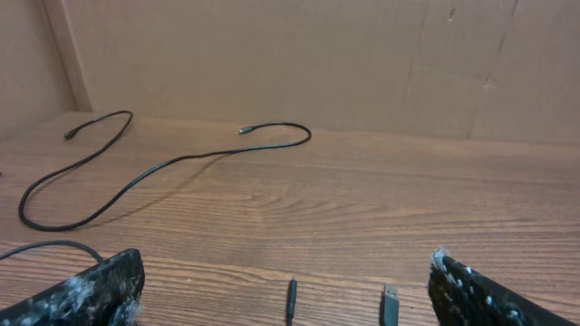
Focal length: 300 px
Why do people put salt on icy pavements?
Salt lowers the freezing point of water, so the ice melts and the pavement gets less slippery.
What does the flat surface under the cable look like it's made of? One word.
Wood
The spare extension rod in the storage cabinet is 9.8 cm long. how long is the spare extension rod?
The spare extension rod is 9.8 cm long.
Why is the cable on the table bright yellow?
It isn't yellow, it's dark/black.
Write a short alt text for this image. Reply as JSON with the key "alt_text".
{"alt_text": "A dark cable lying in curves on a brown wood-grain surface, with a plain tan panel behind it and gripper parts at the bottom edge."}
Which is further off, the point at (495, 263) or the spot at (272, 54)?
the spot at (272, 54)
